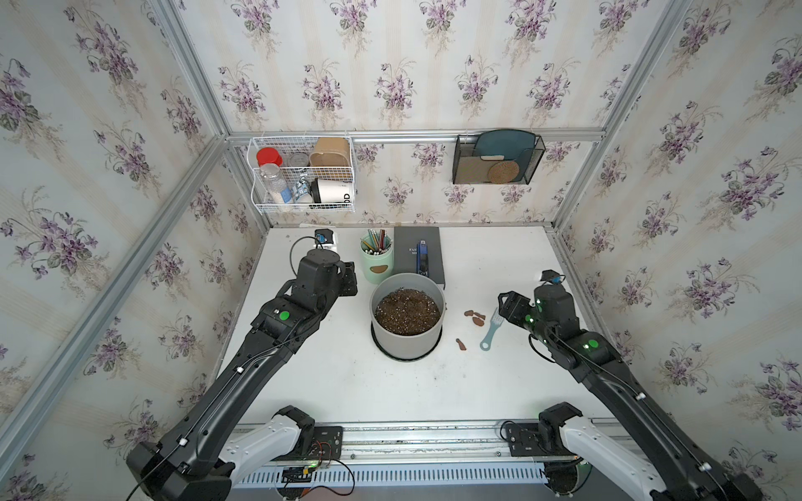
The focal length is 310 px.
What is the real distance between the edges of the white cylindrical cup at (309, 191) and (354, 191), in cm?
13.7
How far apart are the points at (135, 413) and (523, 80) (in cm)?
126.0
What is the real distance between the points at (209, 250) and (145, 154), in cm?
31.5
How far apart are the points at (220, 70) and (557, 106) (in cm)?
97.2
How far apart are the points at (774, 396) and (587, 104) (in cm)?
80.9
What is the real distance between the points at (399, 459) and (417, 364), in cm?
22.9
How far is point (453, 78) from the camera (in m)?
0.873
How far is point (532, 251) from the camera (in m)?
1.140
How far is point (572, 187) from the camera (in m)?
1.135
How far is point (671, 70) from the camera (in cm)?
77.1
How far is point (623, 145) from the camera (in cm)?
93.1
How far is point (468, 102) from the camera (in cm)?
91.7
